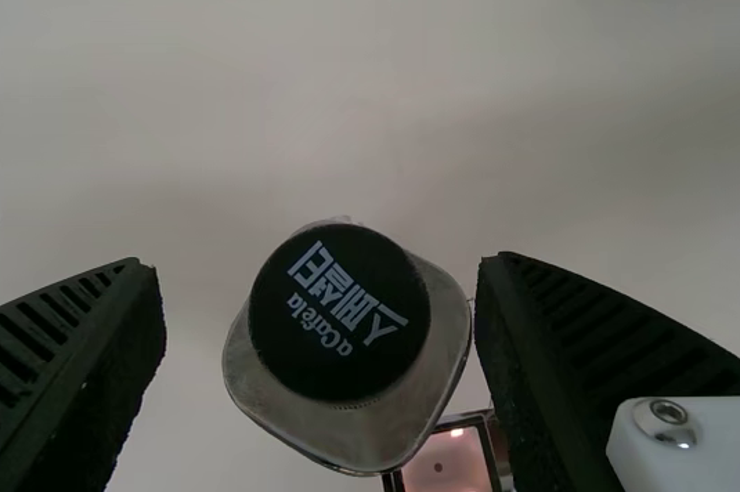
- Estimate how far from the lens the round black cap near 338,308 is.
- 11.2 cm
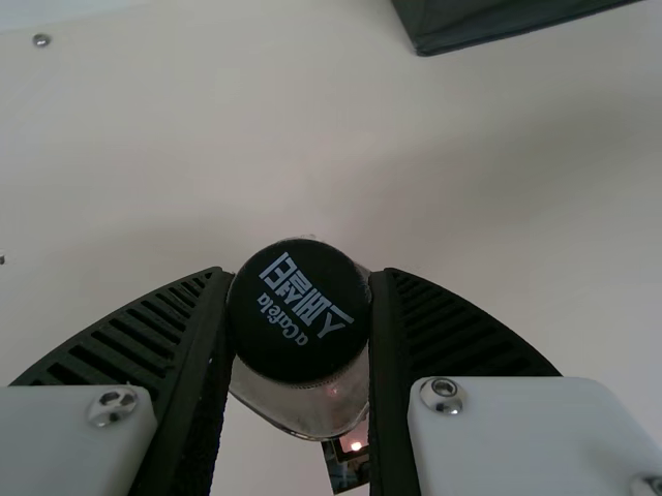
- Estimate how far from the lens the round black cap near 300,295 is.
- 10.9 cm
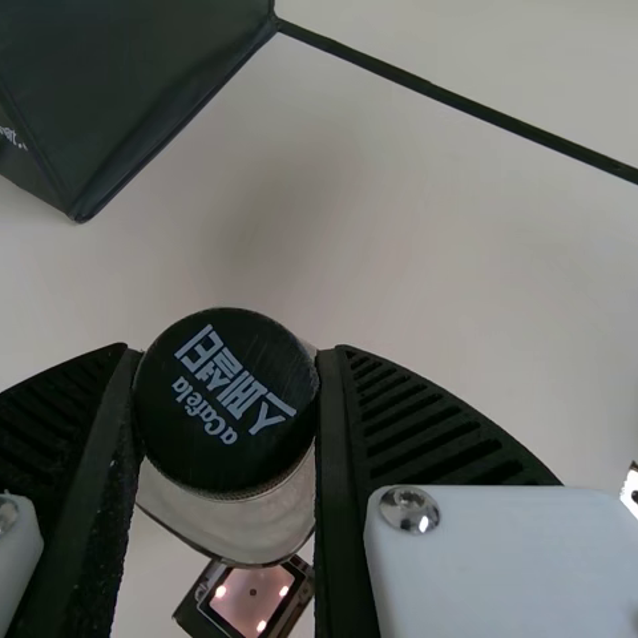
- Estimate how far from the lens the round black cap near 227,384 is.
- 10.8 cm
